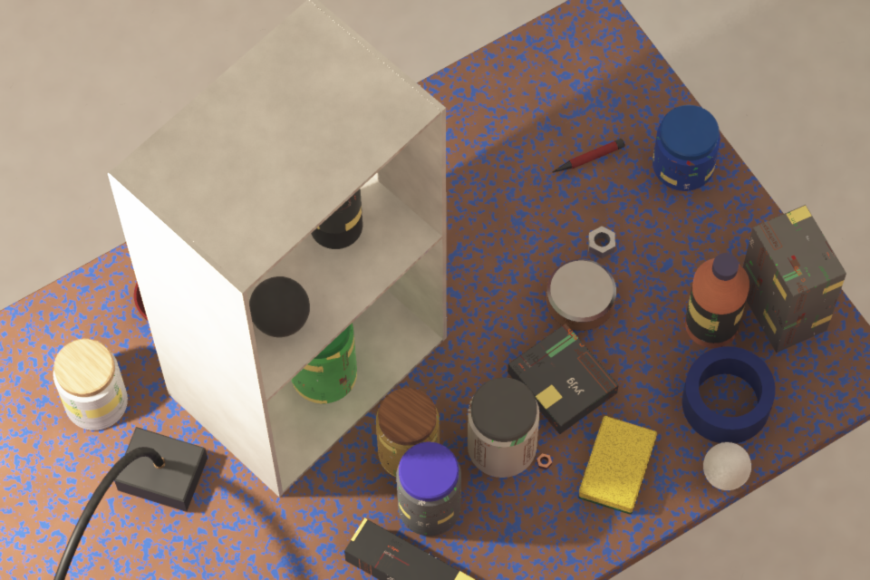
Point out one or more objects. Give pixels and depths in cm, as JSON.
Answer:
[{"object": "can", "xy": [581, 294], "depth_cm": 298.0}]

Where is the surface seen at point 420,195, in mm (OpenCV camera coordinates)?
(-15, -104, 2686)

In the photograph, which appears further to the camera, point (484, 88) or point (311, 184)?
point (484, 88)

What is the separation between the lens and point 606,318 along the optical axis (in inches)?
117.82

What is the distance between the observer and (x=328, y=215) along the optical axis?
2.421 metres

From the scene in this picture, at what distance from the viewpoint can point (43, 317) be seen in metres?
3.010

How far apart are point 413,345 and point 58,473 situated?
1.496 feet

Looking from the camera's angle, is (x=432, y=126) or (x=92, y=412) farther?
(x=92, y=412)

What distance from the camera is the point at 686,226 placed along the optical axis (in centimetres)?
305.7

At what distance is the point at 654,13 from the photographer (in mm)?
4182

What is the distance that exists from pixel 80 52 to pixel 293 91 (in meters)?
1.751

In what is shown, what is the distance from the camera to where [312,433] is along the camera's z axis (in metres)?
2.936

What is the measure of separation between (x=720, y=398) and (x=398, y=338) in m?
0.399

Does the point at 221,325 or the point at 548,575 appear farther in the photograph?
the point at 548,575

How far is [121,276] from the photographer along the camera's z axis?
9.949ft

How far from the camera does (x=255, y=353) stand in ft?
8.275

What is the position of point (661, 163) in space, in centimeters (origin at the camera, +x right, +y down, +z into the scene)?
(28.2, -15.8, 304.1)

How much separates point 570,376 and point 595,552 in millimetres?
217
